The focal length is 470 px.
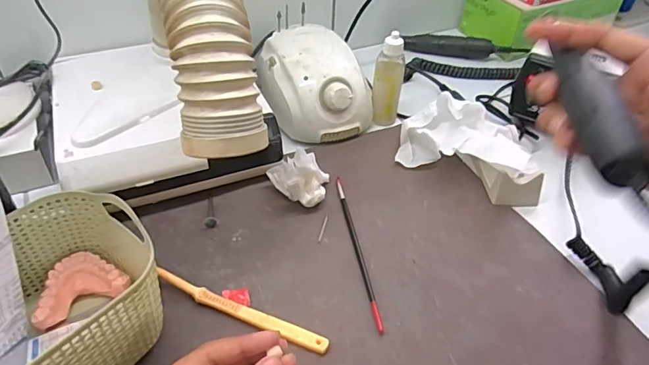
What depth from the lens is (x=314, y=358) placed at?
339 millimetres

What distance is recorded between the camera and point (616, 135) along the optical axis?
225 millimetres

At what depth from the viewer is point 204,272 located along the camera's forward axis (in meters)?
0.390

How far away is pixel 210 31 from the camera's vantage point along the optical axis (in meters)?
0.310

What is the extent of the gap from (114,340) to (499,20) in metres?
0.629

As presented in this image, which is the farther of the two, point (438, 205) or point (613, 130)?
point (438, 205)

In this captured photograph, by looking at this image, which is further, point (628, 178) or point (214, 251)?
point (214, 251)

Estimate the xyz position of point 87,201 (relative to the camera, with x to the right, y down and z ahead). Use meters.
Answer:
(-0.170, 0.014, 0.341)

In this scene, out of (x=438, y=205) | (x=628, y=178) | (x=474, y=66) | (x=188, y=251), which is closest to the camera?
(x=628, y=178)

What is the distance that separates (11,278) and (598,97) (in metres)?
0.371

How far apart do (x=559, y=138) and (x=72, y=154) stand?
364mm

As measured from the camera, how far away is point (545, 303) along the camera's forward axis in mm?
377

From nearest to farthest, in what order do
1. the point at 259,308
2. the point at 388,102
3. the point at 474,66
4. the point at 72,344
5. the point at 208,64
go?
1. the point at 72,344
2. the point at 208,64
3. the point at 259,308
4. the point at 388,102
5. the point at 474,66

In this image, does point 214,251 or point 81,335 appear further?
point 214,251

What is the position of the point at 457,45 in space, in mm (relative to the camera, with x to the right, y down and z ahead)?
(187, -194, 669)

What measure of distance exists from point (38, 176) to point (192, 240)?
0.580ft

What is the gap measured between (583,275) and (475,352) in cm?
13.3

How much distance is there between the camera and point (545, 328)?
0.361m

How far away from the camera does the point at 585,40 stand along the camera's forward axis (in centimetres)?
27.3

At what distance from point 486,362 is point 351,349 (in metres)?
0.097

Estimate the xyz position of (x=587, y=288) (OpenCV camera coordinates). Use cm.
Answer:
(21.7, 8.7, 39.1)

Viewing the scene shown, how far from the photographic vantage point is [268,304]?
1.217 ft

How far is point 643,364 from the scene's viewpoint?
13.66 inches
